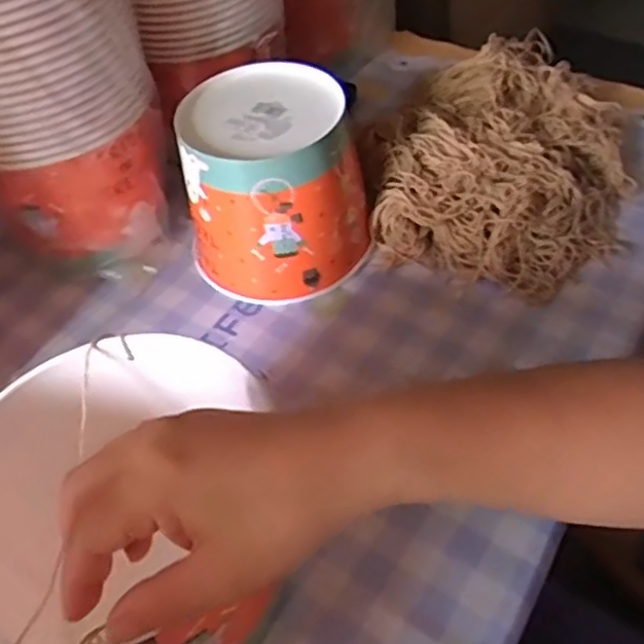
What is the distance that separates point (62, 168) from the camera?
1.757 ft

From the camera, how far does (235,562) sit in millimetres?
268

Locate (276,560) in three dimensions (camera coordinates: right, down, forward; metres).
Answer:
(-0.017, 0.087, 0.269)

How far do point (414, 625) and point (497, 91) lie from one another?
0.48 metres

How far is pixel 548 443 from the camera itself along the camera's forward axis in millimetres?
307

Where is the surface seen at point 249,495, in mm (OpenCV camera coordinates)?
(-26, 62, 263)

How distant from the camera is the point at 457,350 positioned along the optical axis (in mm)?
546

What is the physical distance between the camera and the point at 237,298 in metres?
0.60

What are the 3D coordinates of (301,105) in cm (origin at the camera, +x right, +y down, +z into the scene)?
(-1.6, -17.1, 55.0)

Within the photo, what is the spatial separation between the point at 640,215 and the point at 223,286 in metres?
0.38

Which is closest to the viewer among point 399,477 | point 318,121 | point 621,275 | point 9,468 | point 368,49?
point 399,477

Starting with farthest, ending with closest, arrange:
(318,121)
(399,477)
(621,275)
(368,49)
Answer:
(368,49), (621,275), (318,121), (399,477)

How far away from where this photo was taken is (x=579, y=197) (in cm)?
58.7

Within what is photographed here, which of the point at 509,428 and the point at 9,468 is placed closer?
the point at 509,428

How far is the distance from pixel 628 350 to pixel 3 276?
0.54 metres

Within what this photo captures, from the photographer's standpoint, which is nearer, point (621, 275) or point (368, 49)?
point (621, 275)

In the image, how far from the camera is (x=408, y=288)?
593 mm

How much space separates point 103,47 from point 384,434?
36.8 cm

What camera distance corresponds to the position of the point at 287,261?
0.57 metres

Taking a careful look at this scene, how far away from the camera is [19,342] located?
1.944 feet

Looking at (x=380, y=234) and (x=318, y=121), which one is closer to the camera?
(x=318, y=121)

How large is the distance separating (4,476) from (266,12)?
1.429ft

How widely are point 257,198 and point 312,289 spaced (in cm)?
10.2
